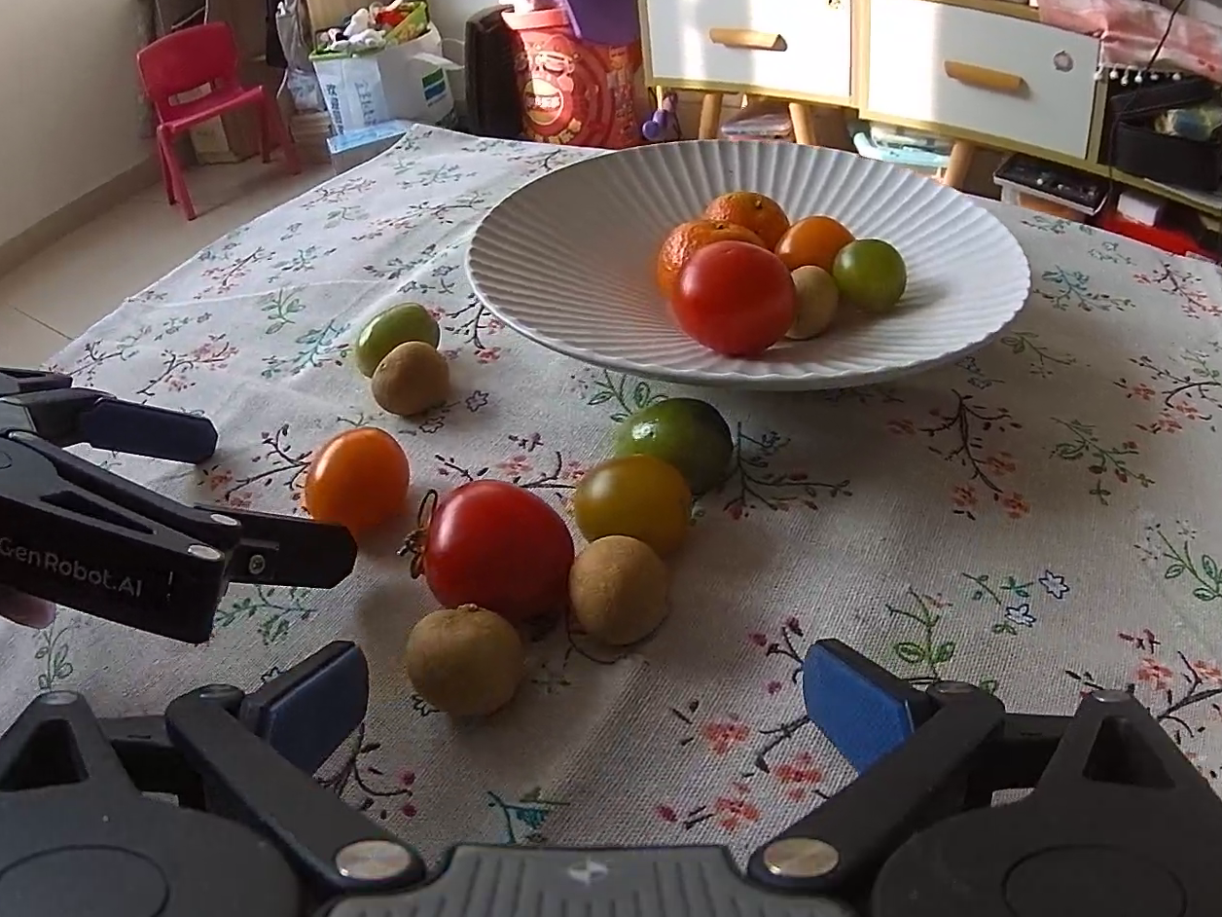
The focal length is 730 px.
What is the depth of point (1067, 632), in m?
0.152
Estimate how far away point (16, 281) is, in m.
1.549
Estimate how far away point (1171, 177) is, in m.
0.717
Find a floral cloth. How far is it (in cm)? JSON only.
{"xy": [1078, 559], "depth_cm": 16.9}
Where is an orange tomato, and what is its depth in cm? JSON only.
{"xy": [355, 478], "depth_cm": 20.1}
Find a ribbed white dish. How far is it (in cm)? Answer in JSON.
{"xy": [572, 228], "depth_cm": 29.1}
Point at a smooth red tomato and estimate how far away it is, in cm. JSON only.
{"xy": [499, 544], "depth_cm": 16.9}
